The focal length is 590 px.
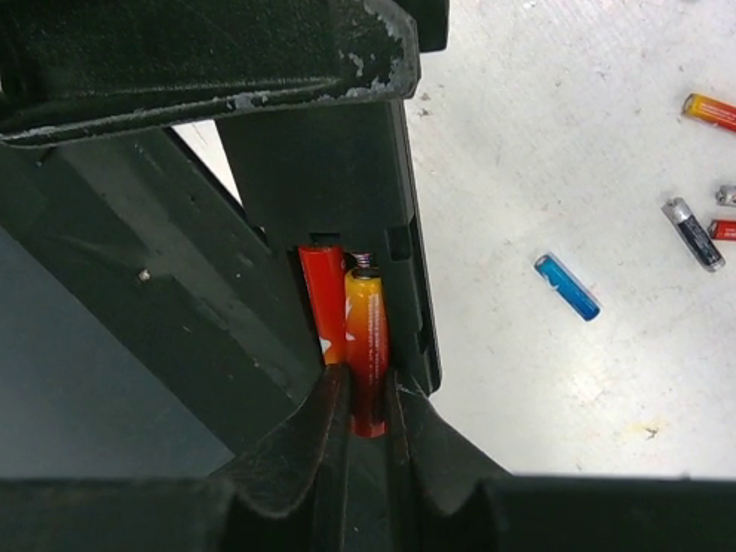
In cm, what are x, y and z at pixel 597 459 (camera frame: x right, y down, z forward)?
(14.5, 11.6, 36.0)

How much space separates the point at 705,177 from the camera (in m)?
0.285

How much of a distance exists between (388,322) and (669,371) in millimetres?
257

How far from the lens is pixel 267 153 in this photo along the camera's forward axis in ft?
0.387

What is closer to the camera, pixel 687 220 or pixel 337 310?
pixel 337 310

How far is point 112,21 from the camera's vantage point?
0.330 ft

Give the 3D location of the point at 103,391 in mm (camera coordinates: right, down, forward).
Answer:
(-190, 83, 418)

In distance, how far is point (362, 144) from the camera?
0.367ft

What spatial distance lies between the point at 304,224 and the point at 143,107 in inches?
1.53

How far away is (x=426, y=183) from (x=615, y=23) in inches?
4.52

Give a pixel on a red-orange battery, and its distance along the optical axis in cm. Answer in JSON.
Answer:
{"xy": [367, 336], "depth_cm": 13.6}

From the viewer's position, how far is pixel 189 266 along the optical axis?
1.191ft

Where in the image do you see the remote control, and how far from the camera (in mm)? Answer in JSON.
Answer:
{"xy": [339, 171], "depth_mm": 116}

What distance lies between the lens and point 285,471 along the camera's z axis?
7.8cm

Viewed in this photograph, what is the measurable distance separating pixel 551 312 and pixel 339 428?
25.5cm

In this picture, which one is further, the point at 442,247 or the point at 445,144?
the point at 442,247

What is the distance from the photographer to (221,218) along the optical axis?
34.7 centimetres

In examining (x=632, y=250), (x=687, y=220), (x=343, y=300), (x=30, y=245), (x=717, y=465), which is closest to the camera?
(x=343, y=300)

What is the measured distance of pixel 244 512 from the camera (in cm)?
3.8
